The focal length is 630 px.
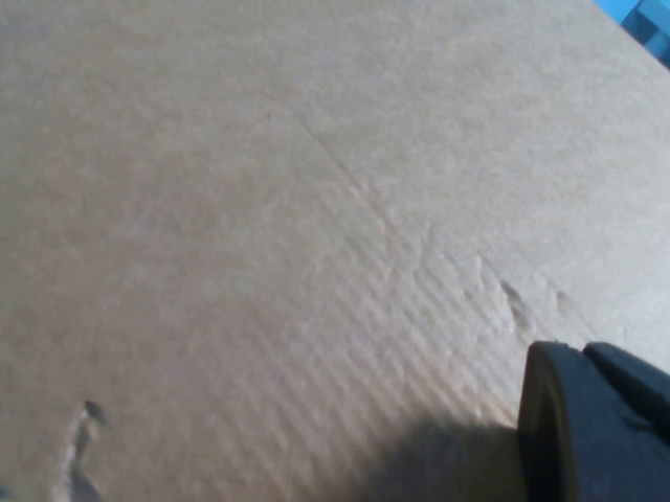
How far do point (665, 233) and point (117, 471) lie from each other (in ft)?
0.484

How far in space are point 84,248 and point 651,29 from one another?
111.2cm

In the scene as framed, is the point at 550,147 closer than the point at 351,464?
No

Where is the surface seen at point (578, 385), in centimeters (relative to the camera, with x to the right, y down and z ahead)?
(3.8, 1.9, 9.6)

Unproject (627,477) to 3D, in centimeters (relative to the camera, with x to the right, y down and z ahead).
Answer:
(3.4, 2.5, 7.3)

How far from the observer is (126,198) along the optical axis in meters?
0.122

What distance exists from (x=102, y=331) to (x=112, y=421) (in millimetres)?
16

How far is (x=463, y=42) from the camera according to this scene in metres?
0.193

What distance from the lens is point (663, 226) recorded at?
0.564 ft

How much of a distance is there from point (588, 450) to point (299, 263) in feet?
0.212

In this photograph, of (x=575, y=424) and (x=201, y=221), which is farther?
(x=201, y=221)

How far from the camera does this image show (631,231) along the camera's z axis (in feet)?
0.551

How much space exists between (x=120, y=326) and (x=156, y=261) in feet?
0.047

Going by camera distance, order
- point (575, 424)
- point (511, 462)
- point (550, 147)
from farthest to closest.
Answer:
1. point (550, 147)
2. point (511, 462)
3. point (575, 424)

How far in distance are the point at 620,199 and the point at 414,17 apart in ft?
0.263

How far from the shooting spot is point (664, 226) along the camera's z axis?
0.172 m

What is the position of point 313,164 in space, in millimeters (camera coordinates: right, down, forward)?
(-3, -21, 142)

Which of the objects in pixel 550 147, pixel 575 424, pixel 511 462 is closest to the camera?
pixel 575 424

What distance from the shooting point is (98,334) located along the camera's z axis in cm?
10.5

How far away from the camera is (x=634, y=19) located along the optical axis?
3.290 ft

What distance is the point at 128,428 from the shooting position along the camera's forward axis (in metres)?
0.098

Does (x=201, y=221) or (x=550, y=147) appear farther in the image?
(x=550, y=147)

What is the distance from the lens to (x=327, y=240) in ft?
0.431
